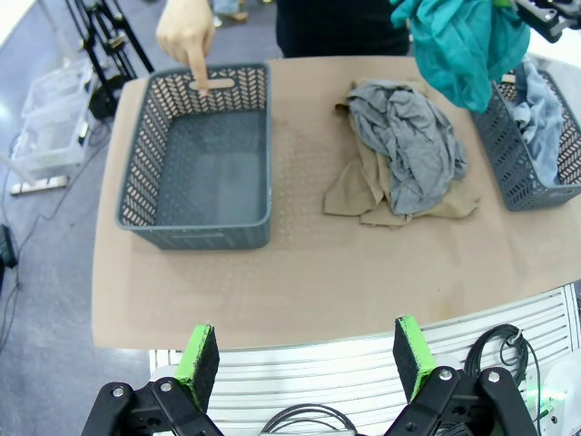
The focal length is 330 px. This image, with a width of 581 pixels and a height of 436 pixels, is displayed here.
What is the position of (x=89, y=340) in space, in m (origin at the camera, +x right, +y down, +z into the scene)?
(-0.937, 0.556, 1.265)

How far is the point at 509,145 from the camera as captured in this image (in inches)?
20.15

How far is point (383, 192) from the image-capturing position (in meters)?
0.528

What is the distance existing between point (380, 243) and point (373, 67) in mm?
417

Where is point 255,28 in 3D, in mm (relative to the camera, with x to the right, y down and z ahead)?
(-241, -1313, 1987)

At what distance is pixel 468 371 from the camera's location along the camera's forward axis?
1.879ft

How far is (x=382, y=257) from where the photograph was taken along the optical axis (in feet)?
1.737

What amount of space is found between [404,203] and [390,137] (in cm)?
11.6

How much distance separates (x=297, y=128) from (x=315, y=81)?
5.35 inches

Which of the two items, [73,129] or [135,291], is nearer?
[135,291]

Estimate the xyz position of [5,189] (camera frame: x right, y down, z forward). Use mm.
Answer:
(-1858, -203, 1564)

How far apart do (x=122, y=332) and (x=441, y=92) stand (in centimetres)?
58.6

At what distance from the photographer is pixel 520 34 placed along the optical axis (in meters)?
0.269

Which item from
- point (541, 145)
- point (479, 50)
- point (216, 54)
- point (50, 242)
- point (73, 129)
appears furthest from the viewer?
point (216, 54)

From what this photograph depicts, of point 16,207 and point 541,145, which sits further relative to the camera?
point 16,207

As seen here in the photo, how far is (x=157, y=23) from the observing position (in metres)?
2.069

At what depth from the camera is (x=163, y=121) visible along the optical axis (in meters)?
0.588

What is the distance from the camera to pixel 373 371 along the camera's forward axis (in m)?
0.589

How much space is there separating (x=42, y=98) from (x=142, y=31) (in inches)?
35.57

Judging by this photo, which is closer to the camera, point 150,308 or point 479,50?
point 479,50

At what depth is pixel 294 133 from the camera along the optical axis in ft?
2.030

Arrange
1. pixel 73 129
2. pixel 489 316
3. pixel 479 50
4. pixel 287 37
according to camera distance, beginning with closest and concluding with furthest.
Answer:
pixel 479 50 < pixel 489 316 < pixel 287 37 < pixel 73 129

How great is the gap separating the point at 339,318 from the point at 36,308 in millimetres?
1636
